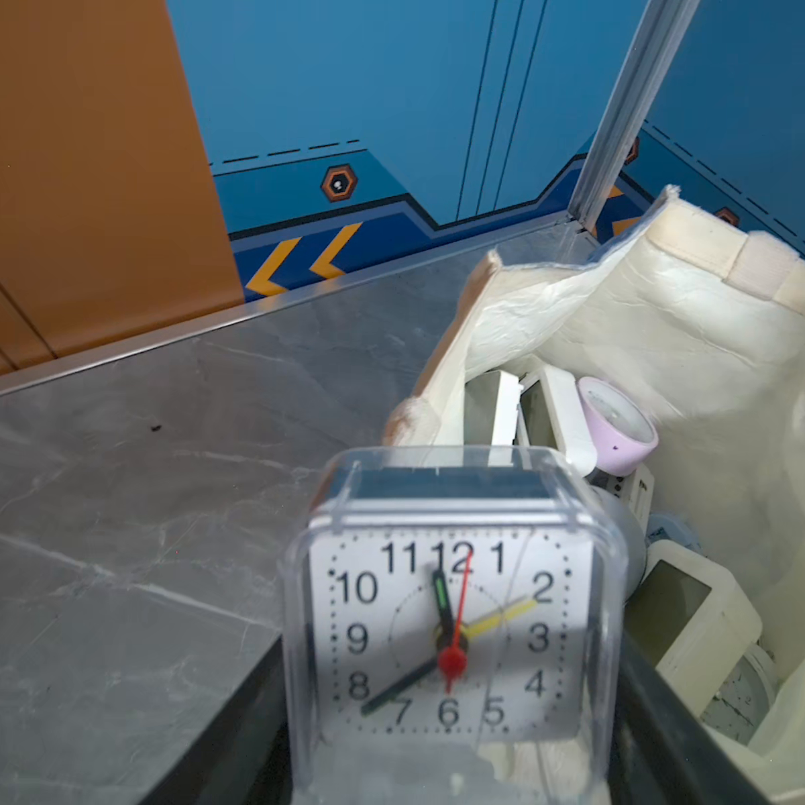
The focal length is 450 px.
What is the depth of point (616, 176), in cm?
75.5
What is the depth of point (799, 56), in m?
0.52
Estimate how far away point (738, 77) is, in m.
0.57
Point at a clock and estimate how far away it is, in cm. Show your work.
Position in the image: (453, 565)
Edges: (286, 627), (620, 622)
Size in pixels = √((620 - 286)² + (627 - 622)²) = 334 px
Physical size ≈ 5.3 cm
Distance from the camera = focal length × physical size / size in pixels = 450 × 5.3 / 334 = 7.1 cm
